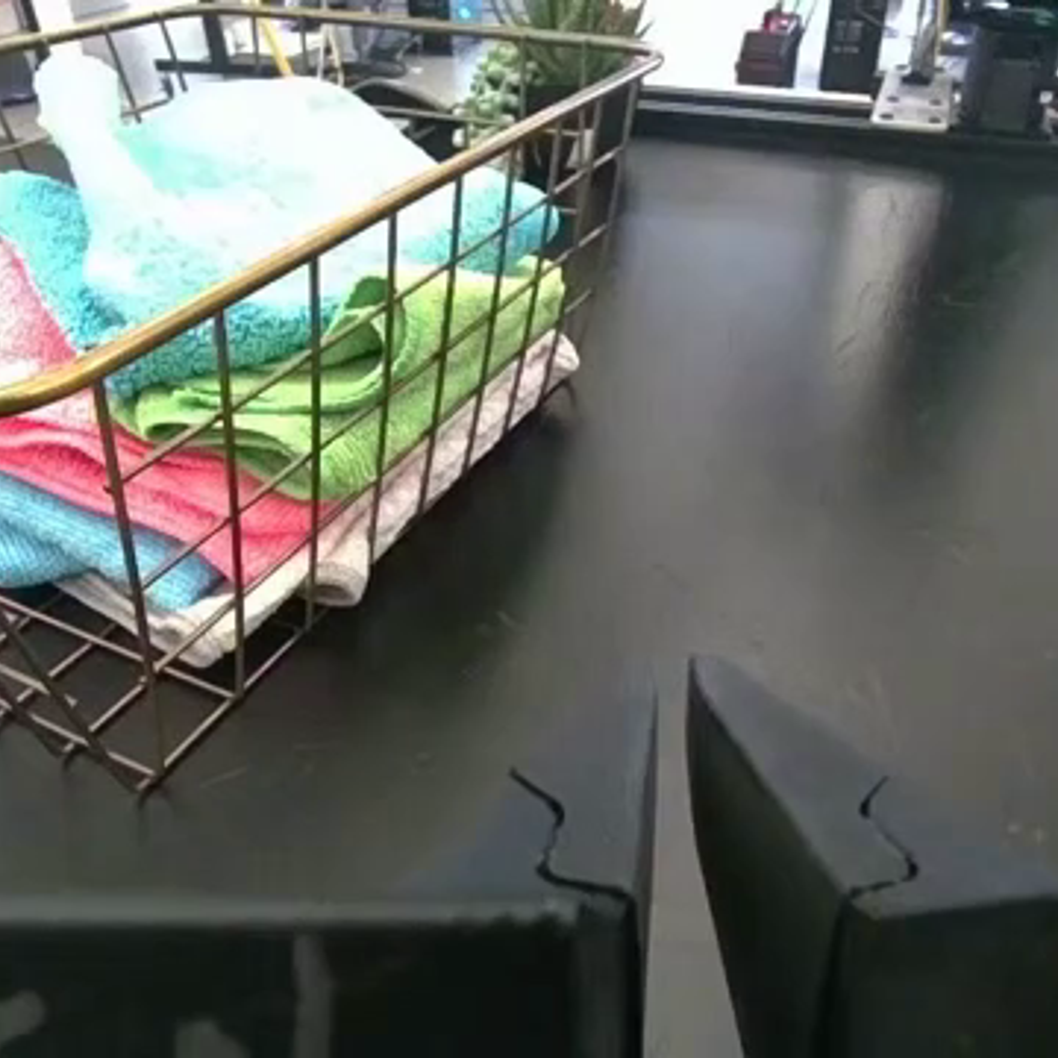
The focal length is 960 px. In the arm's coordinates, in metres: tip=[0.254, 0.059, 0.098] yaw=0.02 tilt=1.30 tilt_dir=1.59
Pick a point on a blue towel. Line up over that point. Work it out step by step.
Blue towel: pixel (36, 542)
Going straight down, the gripper lands: below the image
Offset right in the image ~ -0.172 m
Offset up in the image ~ 0.149 m
Image right, in the arm's axes = (cos(yaw), sin(yaw)) = (cos(0.02), sin(0.02)) = (1.000, 0.020)
Image up, in the arm's axes = (-sin(yaw), cos(yaw)) = (-0.020, 1.000)
Move = offset right * image right + offset up * image up = -0.172 * (1.000, 0.020) + 0.149 * (-0.020, 1.000) = (-0.175, 0.146) m
Target = tip + move = (0.254, 0.059) + (-0.175, 0.146) = (0.079, 0.205) m
Distance to move = sqrt((-0.175)**2 + 0.146**2) = 0.228 m
Lined up to begin with (within 0.02 m)? 0.228 >= 0.02, so no
